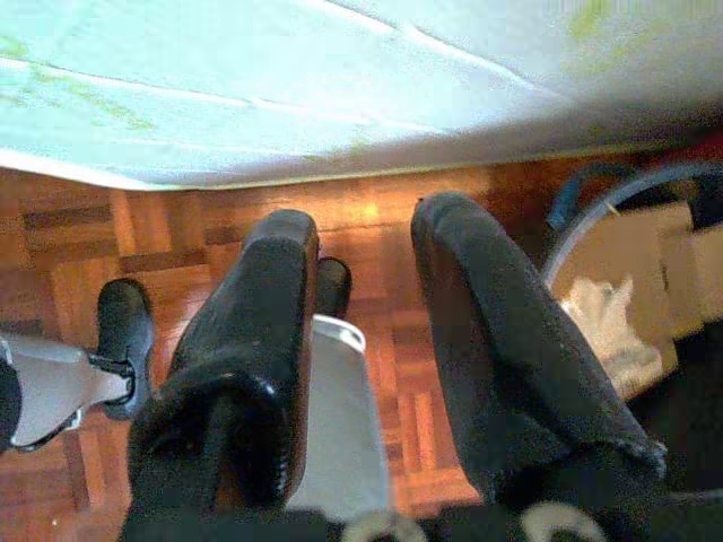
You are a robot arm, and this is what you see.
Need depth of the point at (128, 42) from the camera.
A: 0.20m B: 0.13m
A

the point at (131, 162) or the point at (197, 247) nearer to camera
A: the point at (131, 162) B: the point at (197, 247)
A

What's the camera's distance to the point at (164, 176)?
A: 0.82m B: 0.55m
B

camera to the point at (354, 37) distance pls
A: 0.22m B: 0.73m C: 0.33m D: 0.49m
A

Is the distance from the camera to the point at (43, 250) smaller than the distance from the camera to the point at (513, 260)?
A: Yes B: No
B

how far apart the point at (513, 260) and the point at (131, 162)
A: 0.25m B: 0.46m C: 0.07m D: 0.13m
B

